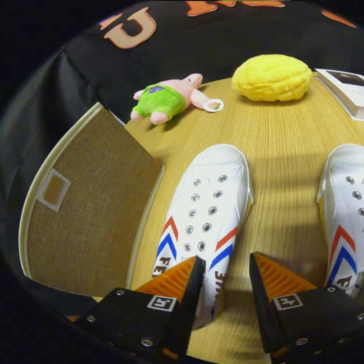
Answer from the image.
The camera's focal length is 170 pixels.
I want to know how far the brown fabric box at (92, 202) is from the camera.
around 0.184 m
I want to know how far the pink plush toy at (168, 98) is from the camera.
around 0.362 m
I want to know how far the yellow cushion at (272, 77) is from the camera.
around 0.193 m
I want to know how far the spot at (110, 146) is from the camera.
around 0.212 m
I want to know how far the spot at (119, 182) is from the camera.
around 0.224 m
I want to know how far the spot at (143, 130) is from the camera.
around 0.495 m
